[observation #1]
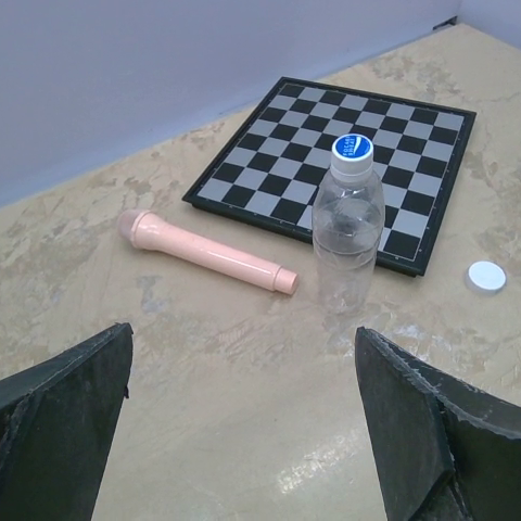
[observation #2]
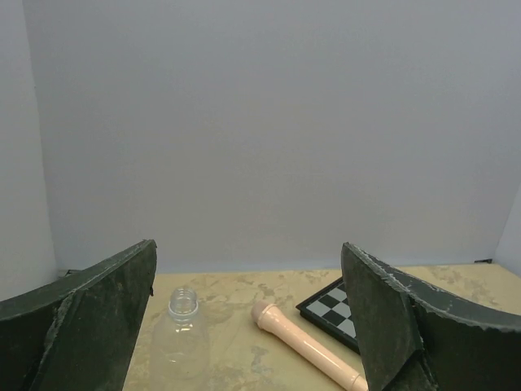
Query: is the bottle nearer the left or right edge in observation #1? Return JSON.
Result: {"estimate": "right"}
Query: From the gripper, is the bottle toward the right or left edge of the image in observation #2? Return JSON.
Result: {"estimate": "left"}
